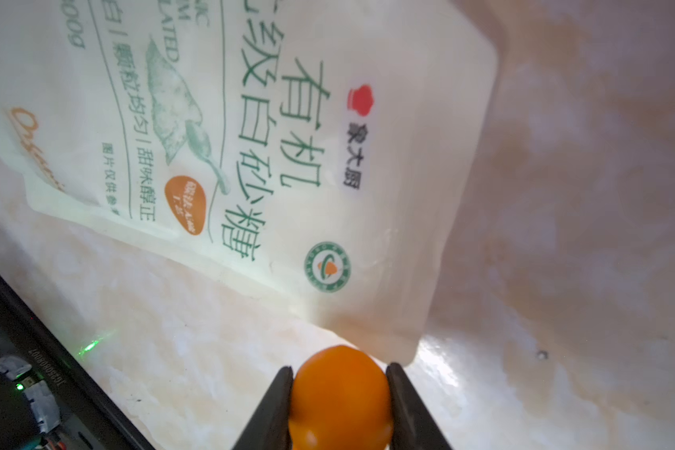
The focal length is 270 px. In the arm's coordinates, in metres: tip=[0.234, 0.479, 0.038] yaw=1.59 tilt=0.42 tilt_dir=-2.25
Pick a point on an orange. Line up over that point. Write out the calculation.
Orange: at (341, 419)
Spot straight below the gripper: (338, 379)
Offset right in the picture ~ 0.008 m
Offset up in the picture ~ 0.005 m, after correcting for the viewing angle (in raw pixels, the point is below the landing spot)
Picture right, in the arm's axes = (cos(yaw), sin(yaw)) = (cos(1.59), sin(1.59)) = (-0.019, 1.000)
Picture up, in the arm's axes = (-sin(yaw), cos(yaw)) = (-1.000, -0.019)
Move = offset right * picture right + offset up * picture up = 0.008 * (-0.019, 1.000) + 0.005 * (-1.000, -0.019) = (-0.005, 0.008) m
New position = tip + move = (0.234, 0.479) + (-0.005, 0.008) = (0.229, 0.487) m
Distance to move = sqrt((-0.005)**2 + 0.008**2) = 0.009 m
Lined up to begin with (within 0.02 m)? 0.009 < 0.02, so yes
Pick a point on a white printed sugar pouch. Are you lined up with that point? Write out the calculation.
White printed sugar pouch: at (256, 138)
Spot straight below the gripper: (338, 379)
Offset right in the picture ~ -0.036 m
Offset up in the picture ~ 0.079 m
Picture right, in the arm's axes = (cos(yaw), sin(yaw)) = (cos(1.59), sin(1.59)) = (-0.019, 1.000)
Picture up, in the arm's axes = (-sin(yaw), cos(yaw)) = (-1.000, -0.019)
Move = offset right * picture right + offset up * picture up = -0.036 * (-0.019, 1.000) + 0.079 * (-1.000, -0.019) = (-0.078, -0.038) m
New position = tip + move = (0.234, 0.479) + (-0.078, -0.038) = (0.156, 0.441) m
Distance to move = sqrt((-0.078)**2 + (-0.038)**2) = 0.087 m
Lined up (within 0.02 m)? 0.087 >= 0.02, so no
